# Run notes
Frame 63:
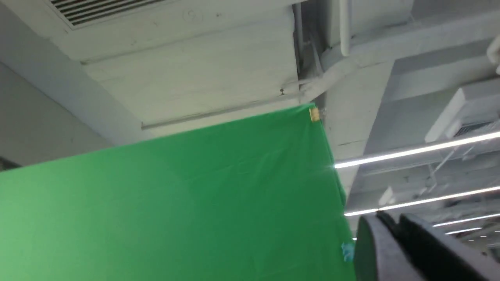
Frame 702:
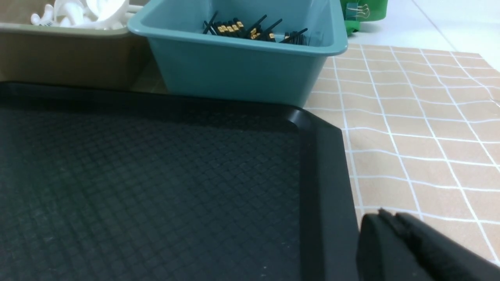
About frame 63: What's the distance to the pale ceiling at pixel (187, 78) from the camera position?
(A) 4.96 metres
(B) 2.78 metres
(B)
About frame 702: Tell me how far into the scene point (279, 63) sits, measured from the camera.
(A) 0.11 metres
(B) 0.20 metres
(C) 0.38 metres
(C)
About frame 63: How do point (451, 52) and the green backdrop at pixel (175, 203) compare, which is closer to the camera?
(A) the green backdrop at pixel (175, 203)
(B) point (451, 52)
(A)
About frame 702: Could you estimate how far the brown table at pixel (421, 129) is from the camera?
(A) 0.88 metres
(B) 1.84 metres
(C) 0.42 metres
(C)
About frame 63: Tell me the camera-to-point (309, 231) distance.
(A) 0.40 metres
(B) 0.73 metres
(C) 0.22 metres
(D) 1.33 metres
(B)
